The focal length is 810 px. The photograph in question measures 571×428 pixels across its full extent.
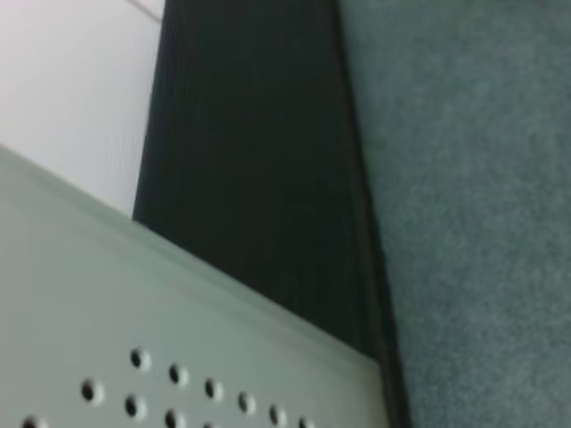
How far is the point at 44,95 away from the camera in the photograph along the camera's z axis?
45.2cm

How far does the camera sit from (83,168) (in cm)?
44.6

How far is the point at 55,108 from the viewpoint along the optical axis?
0.452m

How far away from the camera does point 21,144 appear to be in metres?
0.424

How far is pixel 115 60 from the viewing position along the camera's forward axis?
50.5cm

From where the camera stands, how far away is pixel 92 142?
460mm

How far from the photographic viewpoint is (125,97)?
19.58 inches

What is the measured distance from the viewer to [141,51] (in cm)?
52.6
